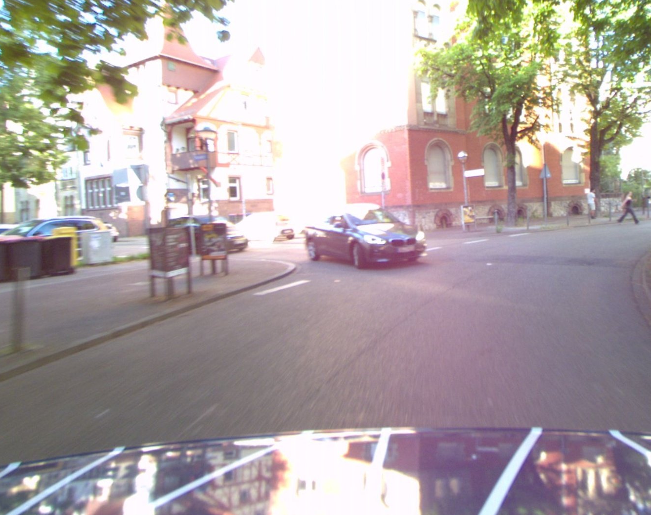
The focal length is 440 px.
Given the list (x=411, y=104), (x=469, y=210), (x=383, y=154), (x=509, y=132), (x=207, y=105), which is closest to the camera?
(x=469, y=210)

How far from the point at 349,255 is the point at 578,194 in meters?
22.5

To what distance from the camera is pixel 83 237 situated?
50.7ft

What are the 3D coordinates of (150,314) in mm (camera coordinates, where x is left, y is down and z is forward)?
(2788, 884, 8035)

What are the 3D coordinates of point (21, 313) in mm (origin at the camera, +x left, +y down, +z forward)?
(5186, 899, 8832)

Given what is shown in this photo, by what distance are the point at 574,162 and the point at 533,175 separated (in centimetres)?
357

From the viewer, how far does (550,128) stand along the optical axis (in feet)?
68.8

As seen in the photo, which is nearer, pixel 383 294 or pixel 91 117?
pixel 383 294

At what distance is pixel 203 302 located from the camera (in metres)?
8.72

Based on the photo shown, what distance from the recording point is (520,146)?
25355 mm

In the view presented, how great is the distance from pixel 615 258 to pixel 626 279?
294 cm

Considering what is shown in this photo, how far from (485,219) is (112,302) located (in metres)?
20.3

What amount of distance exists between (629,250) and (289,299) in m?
9.67

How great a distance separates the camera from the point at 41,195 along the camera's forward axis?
45.7 metres

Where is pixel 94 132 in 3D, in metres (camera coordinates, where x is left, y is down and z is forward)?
(18.50, -10.42, 38.79)

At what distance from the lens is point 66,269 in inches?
518

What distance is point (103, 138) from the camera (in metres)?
39.0

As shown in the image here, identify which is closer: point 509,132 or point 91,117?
point 509,132

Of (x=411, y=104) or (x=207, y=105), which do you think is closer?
(x=411, y=104)

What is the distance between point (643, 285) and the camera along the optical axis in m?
7.39

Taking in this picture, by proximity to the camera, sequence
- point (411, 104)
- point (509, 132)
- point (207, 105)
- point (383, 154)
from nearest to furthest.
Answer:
point (411, 104)
point (383, 154)
point (509, 132)
point (207, 105)

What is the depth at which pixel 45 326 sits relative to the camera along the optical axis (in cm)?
768

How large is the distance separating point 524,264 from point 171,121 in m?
31.3
